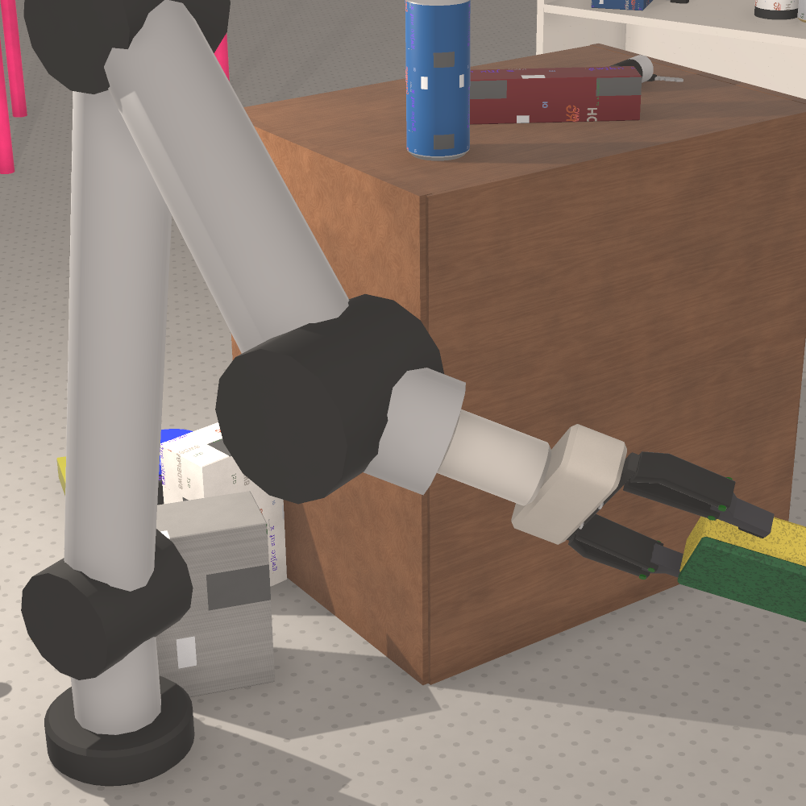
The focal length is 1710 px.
Query: Which is more close to camera, the spot at pixel [56, 552] or the spot at pixel [148, 640]?
Result: The spot at pixel [148, 640].
Query: distance between the box at [221, 596] and the spot at pixel [198, 544] (cm)?
Result: Around 6 centimetres.
Query: Estimate the distance from the camera to the box at [221, 596]. Answer in cm.
Result: Around 147 centimetres.
Query: Which of these two is further from the camera: the spot at pixel [762, 85], the spot at pixel [59, 512]?
Result: The spot at pixel [762, 85].
Query: In this picture, how far from the camera is the spot at pixel [650, 594] (cm)?
Result: Around 165 centimetres.
Query: Let me know the depth of the spot at pixel [198, 544]. Answer in cm.
Result: Around 145 centimetres.
Query: How far into the scene is the spot at pixel [104, 654], counting from the camera (cm)?
Result: Around 133 centimetres.
Query: How long would a straight line from the spot at pixel [59, 512] to the spot at pixel [762, 85] be (cm)?
Result: Around 165 centimetres.
